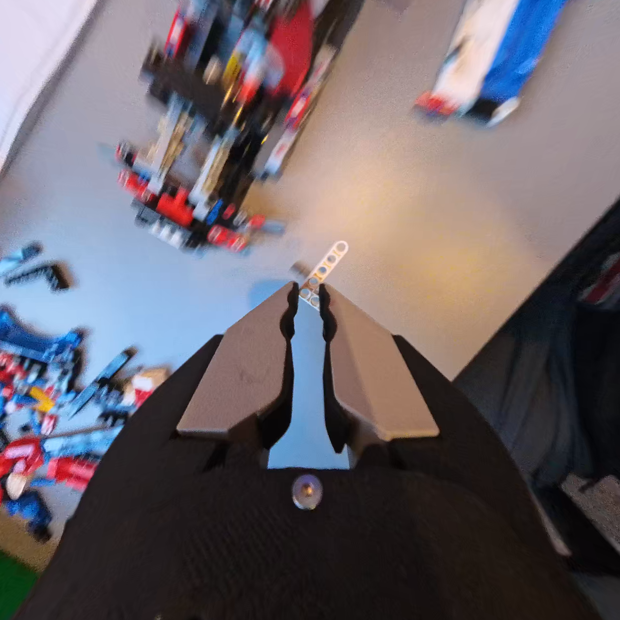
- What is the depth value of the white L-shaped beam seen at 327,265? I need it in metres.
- The camera is 0.15 m from the white L-shaped beam seen at 327,265.
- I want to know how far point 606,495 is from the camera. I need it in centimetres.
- 30 cm, roughly.
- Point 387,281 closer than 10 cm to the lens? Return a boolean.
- False
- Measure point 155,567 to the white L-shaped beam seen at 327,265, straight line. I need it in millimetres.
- It comes to 134 mm.
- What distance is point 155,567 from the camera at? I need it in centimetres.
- 4 cm or so.
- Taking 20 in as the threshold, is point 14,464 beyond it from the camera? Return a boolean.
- False
